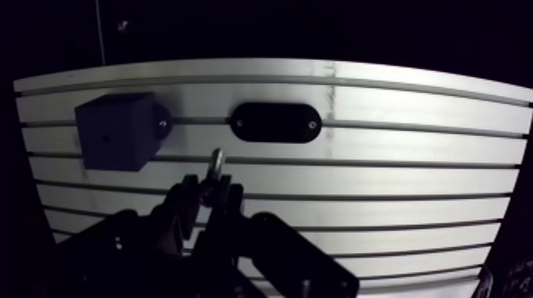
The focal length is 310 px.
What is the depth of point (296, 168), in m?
0.374
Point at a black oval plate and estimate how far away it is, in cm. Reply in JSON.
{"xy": [274, 123], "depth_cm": 33.6}
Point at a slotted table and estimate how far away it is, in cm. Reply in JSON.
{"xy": [396, 174], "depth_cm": 37.1}
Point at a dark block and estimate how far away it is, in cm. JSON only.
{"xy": [115, 132], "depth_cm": 29.4}
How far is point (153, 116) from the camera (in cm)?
34.2
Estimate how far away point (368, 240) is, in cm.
41.2
